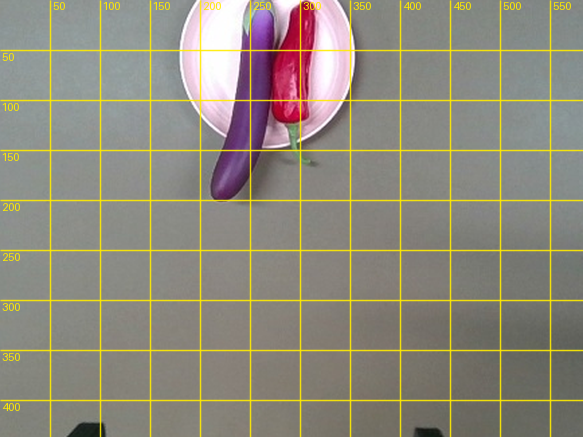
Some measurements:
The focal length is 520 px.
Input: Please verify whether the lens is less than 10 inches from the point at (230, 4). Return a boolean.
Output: false
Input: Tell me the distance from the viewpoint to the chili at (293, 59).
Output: 22.9 inches
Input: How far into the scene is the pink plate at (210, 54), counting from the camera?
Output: 24.3 inches
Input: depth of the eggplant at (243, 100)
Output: 22.6 inches
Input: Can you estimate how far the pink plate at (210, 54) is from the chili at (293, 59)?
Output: 4.1 inches
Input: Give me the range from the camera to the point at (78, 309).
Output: 26.8 inches
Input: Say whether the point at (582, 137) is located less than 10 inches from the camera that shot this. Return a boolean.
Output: false
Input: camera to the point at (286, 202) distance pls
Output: 25.5 inches
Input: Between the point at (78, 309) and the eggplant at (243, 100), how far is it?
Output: 14.0 inches
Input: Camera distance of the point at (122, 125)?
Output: 25.3 inches
